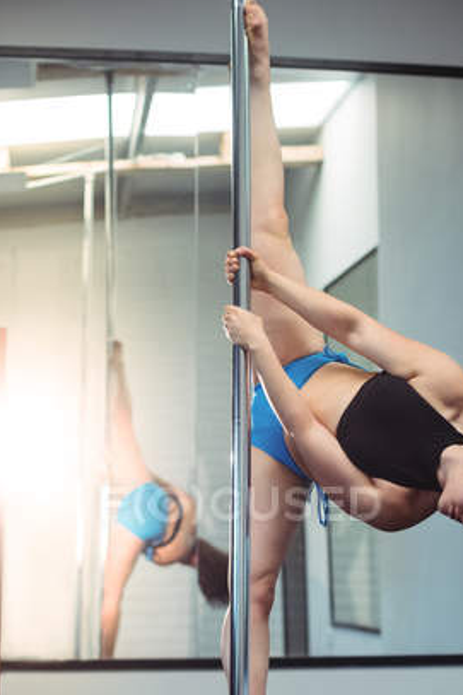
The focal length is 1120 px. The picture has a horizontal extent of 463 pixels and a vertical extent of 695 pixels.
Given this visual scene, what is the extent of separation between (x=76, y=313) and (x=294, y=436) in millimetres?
1774

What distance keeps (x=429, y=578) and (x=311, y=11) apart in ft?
7.14

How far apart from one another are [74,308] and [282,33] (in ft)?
4.35

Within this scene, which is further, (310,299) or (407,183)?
(407,183)

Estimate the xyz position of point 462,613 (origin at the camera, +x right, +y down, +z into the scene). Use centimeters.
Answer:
(84, 97, 404)

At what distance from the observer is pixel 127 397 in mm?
3957

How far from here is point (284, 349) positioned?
277 cm

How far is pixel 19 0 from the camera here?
13.7 feet

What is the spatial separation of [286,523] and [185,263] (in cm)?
154

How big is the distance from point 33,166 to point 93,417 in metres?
0.94

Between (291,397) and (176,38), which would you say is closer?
(291,397)

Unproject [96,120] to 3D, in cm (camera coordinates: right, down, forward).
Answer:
(-49, -82, 411)

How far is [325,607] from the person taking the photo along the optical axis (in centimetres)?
395

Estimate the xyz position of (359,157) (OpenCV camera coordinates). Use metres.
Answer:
(0.48, -0.71, 4.21)

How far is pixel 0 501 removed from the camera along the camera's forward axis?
11.5ft

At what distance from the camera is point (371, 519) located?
2.44 meters

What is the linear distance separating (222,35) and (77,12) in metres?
0.54

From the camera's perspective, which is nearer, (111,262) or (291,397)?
(291,397)

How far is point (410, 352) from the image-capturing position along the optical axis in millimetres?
2472

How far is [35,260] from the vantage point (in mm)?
4026

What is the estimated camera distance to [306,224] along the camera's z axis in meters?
4.13
